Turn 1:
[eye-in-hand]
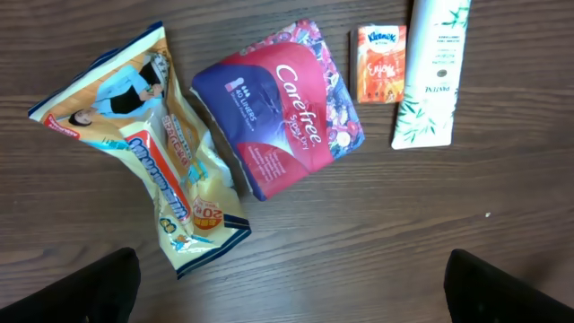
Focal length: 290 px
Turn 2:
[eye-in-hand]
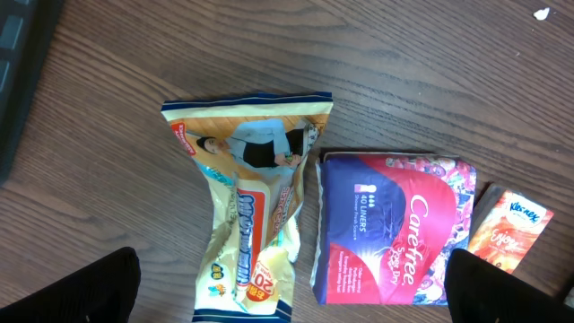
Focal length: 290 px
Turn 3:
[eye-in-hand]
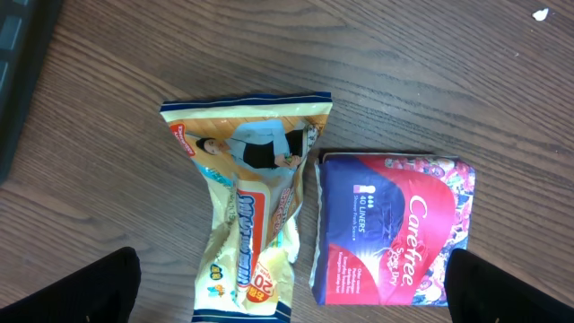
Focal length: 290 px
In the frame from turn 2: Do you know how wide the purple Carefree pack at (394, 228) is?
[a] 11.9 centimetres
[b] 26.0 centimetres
a

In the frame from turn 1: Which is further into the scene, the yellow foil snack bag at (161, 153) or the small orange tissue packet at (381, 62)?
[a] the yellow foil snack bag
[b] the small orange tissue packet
b

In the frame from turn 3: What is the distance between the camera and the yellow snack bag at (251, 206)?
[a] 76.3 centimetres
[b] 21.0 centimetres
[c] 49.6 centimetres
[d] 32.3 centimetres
b

